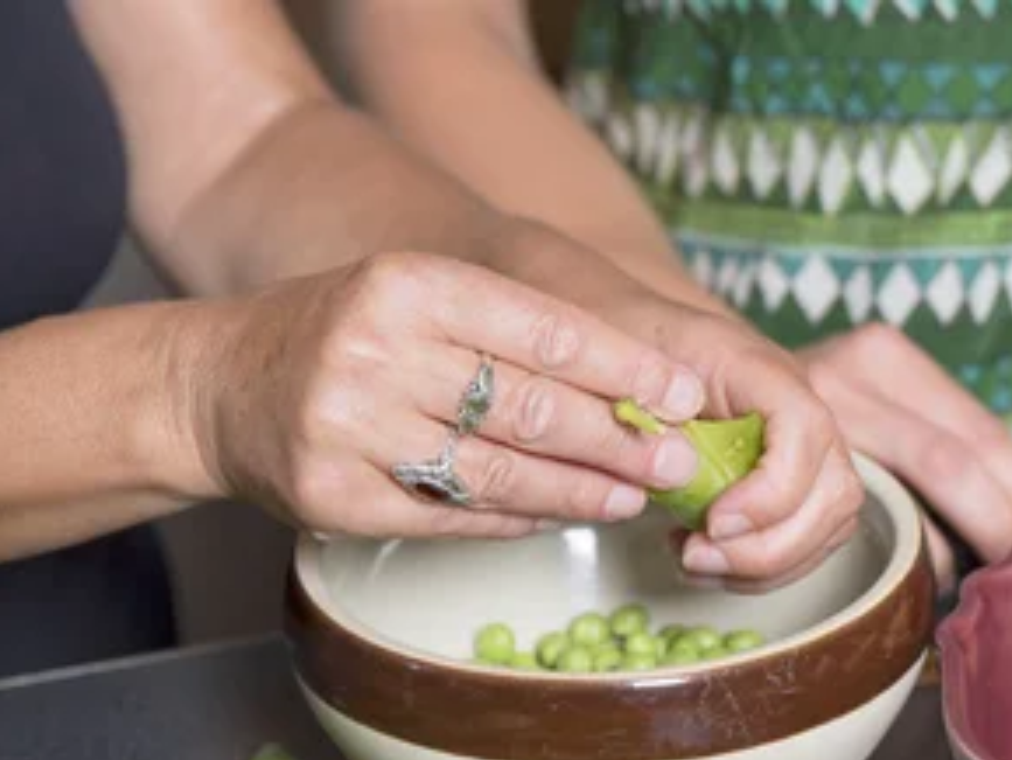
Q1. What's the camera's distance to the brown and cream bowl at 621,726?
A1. 92.0 cm.

